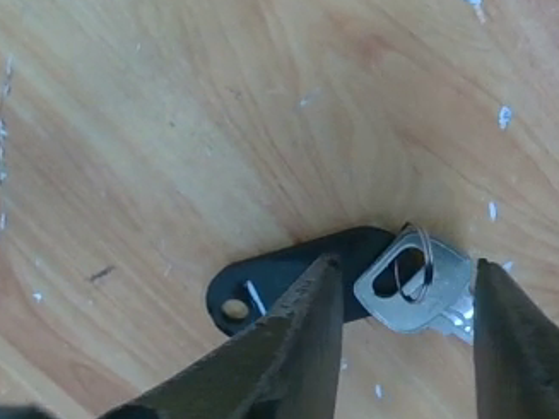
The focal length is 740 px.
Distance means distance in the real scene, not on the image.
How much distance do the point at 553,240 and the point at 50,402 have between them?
0.13 metres

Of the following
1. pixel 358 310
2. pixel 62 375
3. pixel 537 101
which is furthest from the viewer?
pixel 62 375

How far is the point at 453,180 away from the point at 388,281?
2.6 cm

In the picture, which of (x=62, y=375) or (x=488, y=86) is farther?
(x=62, y=375)

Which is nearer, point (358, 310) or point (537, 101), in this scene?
point (537, 101)

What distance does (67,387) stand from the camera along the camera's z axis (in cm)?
19.6

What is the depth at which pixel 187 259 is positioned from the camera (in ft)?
0.57

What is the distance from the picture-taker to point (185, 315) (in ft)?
0.59

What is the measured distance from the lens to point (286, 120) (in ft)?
0.51

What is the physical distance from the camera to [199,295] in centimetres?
17.7

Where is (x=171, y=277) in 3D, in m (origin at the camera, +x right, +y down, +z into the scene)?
(-0.024, 0.016, 0.177)

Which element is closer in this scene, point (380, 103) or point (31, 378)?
point (380, 103)

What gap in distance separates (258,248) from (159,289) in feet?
0.09

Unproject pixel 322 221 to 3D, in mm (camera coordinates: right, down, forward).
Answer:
(10, 3, 163)

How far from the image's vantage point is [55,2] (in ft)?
0.51

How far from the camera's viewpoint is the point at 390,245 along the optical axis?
15.8 cm

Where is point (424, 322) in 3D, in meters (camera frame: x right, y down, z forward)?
(0.032, 0.025, 0.161)

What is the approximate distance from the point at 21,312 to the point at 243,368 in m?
0.11

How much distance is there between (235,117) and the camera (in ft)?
0.52

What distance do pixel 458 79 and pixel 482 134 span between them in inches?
0.50

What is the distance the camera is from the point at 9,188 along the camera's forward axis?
6.87 inches

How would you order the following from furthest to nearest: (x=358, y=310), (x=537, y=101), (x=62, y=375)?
(x=62, y=375) → (x=358, y=310) → (x=537, y=101)

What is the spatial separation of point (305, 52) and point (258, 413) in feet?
0.29
